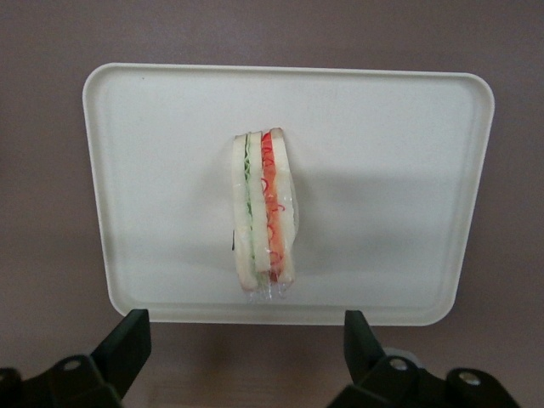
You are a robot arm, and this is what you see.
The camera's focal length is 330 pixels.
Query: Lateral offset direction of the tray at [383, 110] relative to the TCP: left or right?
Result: right
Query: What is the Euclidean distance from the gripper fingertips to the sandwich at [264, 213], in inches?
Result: 4.4 in
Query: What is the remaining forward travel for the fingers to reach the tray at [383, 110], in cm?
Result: 16.8 cm
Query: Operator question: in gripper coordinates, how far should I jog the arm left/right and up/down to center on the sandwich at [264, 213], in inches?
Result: right by 0.2 in, up by 1.2 in
